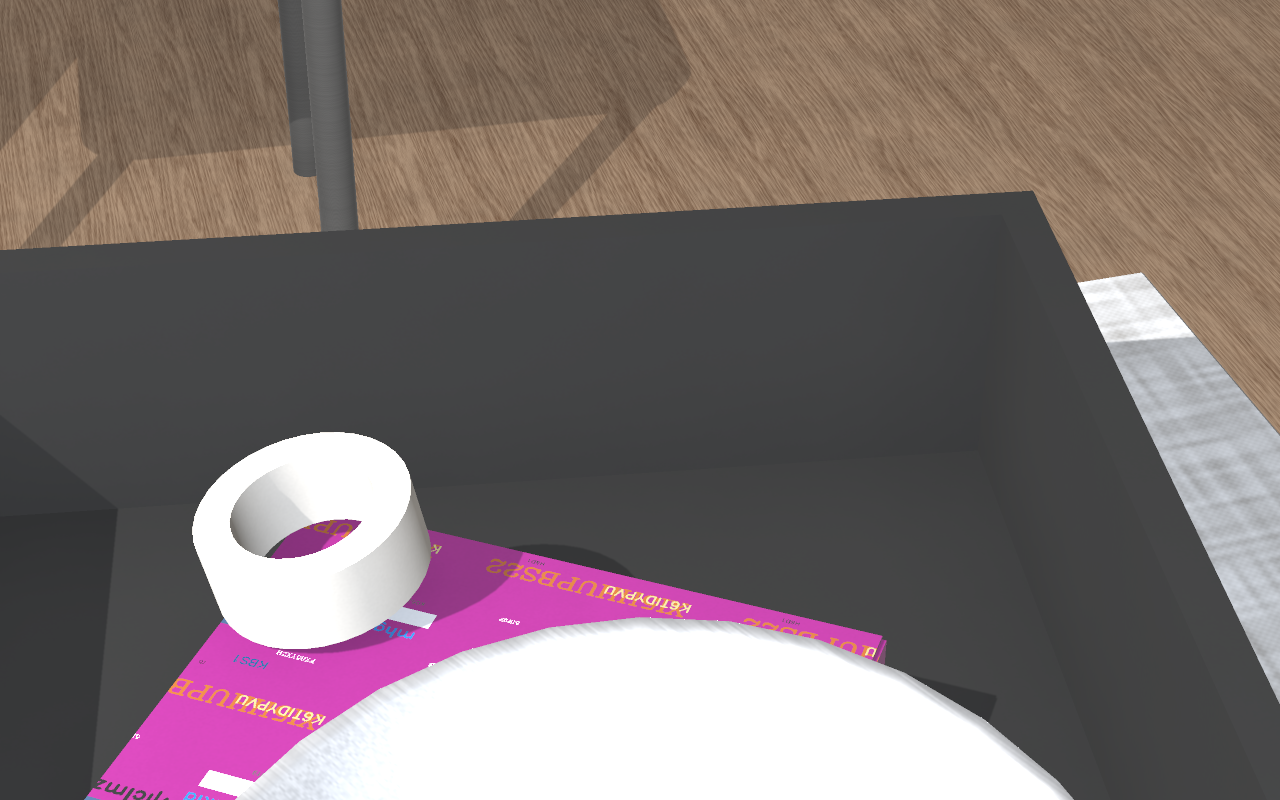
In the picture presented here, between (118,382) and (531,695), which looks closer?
(531,695)

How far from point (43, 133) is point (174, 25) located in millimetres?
238

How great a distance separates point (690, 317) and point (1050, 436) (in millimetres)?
96

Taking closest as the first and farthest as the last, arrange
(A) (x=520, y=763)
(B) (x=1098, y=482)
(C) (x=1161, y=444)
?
1. (A) (x=520, y=763)
2. (B) (x=1098, y=482)
3. (C) (x=1161, y=444)

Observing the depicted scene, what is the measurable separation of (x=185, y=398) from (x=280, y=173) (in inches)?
64.54

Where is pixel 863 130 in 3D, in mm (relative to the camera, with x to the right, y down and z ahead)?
(209, -252, 2281)

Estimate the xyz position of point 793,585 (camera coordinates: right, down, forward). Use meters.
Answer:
(0.037, 0.045, 0.595)

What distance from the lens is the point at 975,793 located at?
15.83 inches

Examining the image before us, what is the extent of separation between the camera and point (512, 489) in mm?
626

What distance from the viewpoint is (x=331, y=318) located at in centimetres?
59.4

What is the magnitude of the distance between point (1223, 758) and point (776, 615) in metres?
0.11

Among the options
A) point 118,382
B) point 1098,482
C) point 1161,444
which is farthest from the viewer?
point 1161,444

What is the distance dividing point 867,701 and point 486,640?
0.454 ft

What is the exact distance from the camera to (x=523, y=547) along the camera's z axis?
0.61m

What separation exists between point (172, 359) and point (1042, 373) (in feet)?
0.69

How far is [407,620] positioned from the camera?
0.53m

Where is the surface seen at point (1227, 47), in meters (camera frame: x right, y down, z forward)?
(0.582, -0.349, 2.419)

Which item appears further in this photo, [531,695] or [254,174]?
[254,174]

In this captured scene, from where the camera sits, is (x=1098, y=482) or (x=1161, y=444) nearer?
(x=1098, y=482)

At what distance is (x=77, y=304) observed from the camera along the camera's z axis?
1.913 feet

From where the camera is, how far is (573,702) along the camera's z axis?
419 mm

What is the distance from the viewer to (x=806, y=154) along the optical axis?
2244 millimetres

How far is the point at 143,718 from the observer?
0.56 m
